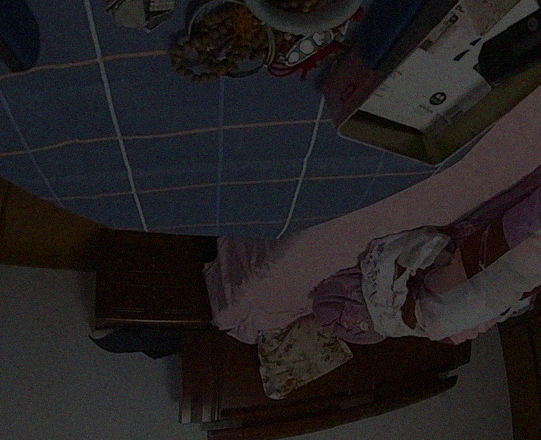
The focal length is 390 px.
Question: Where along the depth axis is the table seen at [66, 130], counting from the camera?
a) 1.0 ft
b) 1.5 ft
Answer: a

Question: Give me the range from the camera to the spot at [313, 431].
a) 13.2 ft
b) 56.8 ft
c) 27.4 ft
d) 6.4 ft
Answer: d

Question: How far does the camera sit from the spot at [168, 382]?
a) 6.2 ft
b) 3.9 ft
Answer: a

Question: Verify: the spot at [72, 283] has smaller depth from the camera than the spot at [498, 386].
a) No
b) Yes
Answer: b

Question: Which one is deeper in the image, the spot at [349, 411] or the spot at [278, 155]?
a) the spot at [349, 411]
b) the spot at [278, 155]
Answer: a

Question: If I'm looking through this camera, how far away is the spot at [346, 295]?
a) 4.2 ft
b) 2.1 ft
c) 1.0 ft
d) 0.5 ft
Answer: a

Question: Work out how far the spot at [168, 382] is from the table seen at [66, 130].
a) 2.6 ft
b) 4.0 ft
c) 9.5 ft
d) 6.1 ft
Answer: d

